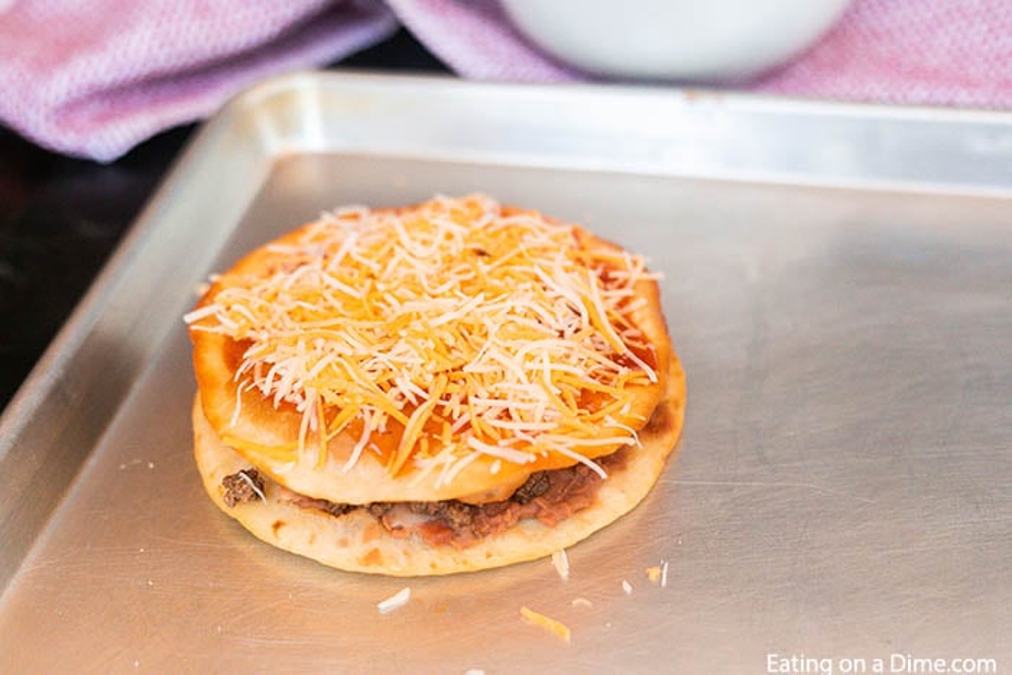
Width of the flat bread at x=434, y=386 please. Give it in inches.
5.6 in

